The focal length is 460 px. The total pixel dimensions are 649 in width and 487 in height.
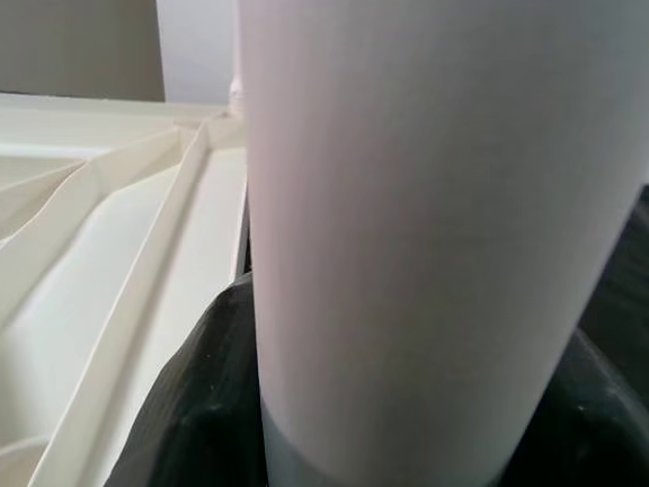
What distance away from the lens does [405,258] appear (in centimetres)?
5.0

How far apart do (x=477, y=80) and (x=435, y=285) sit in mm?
22

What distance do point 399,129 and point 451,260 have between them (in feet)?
0.05

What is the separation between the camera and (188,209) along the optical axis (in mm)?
295

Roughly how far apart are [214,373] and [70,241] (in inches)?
9.77

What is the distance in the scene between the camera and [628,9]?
0.04 m

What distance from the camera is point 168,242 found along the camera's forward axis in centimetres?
25.6

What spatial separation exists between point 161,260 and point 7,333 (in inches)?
2.87

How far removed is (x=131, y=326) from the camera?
0.632 feet

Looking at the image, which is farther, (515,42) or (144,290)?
(144,290)

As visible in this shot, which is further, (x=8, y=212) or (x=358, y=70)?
(x=8, y=212)

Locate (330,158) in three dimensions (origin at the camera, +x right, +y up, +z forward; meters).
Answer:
(0.001, 0.009, 0.047)

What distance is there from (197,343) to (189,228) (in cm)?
22.2

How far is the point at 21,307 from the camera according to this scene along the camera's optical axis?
0.21 m

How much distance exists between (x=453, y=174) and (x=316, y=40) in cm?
1.8

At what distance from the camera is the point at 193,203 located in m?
0.30

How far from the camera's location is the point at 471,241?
0.05m

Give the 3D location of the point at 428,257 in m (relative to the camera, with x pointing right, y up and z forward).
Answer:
(0.011, -0.001, 0.049)

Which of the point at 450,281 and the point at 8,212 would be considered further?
the point at 8,212

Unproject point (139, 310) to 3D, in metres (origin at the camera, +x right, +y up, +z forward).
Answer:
(-0.082, -0.030, 0.203)

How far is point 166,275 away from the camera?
232 millimetres

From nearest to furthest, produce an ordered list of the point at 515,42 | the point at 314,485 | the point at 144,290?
the point at 515,42 → the point at 314,485 → the point at 144,290

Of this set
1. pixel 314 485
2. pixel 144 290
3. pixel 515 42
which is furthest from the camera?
pixel 144 290
